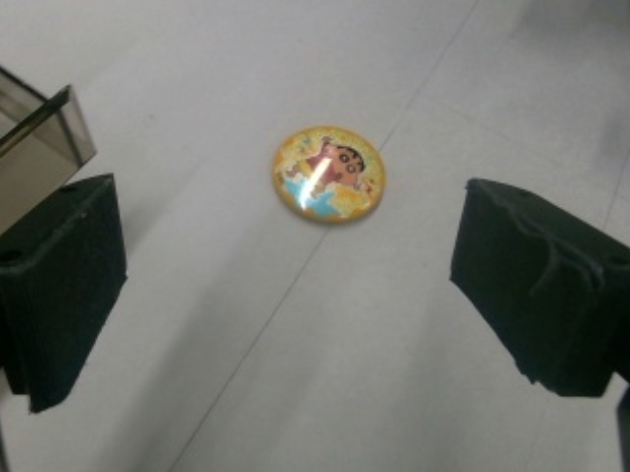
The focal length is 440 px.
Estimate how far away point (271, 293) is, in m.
0.15
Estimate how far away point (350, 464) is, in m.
0.13
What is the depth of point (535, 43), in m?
0.22
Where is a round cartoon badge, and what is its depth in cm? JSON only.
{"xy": [328, 167], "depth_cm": 17.2}
